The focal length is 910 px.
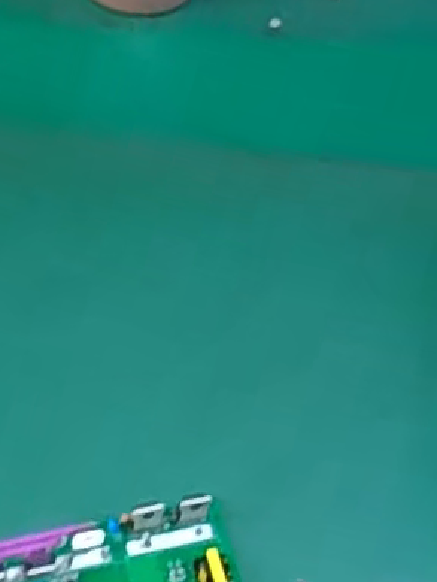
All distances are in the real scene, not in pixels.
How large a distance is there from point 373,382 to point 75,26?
0.314 meters

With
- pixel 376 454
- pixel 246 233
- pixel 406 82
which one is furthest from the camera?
pixel 406 82

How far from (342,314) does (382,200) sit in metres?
0.095

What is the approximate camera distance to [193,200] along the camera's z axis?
57.4 centimetres

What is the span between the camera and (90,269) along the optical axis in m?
0.538

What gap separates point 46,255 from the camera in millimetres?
539

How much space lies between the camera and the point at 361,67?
636 mm

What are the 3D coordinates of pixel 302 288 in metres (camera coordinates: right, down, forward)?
(0.047, -0.001, 0.534)

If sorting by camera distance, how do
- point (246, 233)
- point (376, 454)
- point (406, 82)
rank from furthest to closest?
point (406, 82) > point (246, 233) > point (376, 454)

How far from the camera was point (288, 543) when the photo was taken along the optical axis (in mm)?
464

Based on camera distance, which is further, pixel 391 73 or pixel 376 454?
pixel 391 73

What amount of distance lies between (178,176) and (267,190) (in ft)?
0.187

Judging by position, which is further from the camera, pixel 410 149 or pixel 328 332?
pixel 410 149

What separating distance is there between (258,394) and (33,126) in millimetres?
234

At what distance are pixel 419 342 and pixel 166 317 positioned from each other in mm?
144

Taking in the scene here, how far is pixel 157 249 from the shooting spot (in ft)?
1.791

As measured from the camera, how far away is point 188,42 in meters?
0.636

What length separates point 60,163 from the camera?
1.900 feet

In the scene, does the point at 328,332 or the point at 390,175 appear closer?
the point at 328,332

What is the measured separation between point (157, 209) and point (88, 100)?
0.101 metres

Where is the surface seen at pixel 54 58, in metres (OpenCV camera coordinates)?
(-0.110, -0.153, 0.615)

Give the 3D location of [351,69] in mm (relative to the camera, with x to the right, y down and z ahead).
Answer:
(87, -146, 635)

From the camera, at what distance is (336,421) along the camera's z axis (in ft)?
1.643
